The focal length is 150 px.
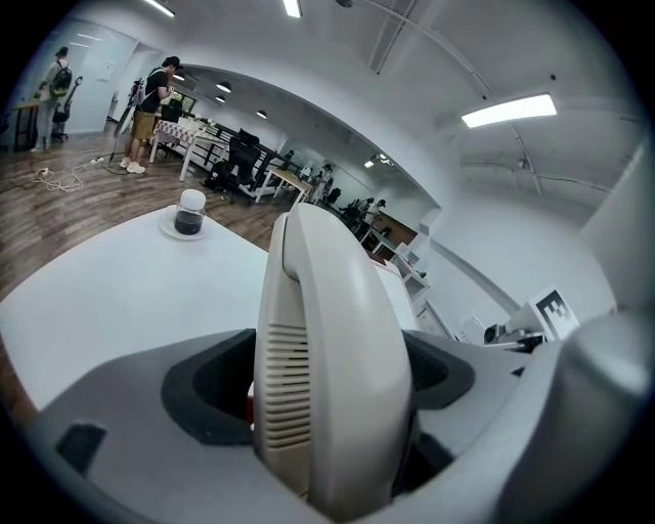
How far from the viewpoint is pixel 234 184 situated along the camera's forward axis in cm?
209.1

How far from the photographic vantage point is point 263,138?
5381 mm

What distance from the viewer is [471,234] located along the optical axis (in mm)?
2086

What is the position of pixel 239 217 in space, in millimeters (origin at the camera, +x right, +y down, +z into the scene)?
(-1248, -595, 2008)

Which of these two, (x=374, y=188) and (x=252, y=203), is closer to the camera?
(x=252, y=203)

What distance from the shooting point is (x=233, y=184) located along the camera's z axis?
2106 millimetres

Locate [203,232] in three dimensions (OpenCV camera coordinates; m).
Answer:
(-0.355, -0.075, 0.371)

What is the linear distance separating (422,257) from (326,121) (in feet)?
19.817

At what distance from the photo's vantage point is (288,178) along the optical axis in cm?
262.0

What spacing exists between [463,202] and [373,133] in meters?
2.244

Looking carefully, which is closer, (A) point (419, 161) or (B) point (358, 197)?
(A) point (419, 161)

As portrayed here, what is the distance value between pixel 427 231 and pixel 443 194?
0.868m

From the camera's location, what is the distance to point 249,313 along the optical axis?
0.298 meters

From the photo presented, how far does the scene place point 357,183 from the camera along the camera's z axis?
576.8 cm

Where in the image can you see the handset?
(329, 306)

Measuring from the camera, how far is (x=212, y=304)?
0.850ft

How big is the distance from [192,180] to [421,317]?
15.105 feet

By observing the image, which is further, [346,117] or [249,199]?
[249,199]
